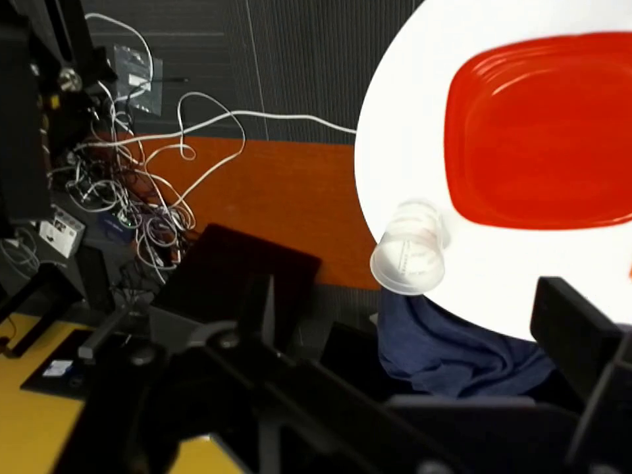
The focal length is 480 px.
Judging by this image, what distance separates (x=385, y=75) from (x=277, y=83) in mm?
963

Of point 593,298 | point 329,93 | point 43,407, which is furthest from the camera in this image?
point 43,407

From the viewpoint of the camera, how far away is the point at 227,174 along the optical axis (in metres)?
1.724

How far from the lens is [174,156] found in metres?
1.754

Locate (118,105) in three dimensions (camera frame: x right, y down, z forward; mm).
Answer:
(-688, -460, 1679)

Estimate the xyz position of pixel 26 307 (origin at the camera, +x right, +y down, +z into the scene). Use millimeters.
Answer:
(-1605, 389, 2662)

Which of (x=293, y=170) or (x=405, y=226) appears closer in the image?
(x=405, y=226)

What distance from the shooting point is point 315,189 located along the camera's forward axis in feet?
5.430

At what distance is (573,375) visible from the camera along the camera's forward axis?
0.135 meters

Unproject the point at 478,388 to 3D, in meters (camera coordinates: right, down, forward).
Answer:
(0.323, 0.300, 0.964)

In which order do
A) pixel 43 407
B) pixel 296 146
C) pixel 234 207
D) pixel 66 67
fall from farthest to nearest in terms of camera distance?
1. pixel 43 407
2. pixel 234 207
3. pixel 296 146
4. pixel 66 67

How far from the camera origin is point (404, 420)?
0.278 ft

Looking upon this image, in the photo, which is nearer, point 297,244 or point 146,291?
point 297,244

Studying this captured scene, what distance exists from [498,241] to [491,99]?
0.701 ft

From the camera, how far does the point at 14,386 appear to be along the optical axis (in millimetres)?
2304

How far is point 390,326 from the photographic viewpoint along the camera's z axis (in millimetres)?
969

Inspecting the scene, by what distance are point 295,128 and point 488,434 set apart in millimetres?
1500

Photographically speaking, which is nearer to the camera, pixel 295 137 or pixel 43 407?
pixel 295 137

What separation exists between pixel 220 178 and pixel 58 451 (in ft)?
4.470

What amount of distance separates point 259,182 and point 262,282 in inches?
62.09

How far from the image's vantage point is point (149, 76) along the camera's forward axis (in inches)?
62.09

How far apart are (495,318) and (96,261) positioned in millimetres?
2084

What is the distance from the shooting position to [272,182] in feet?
5.527
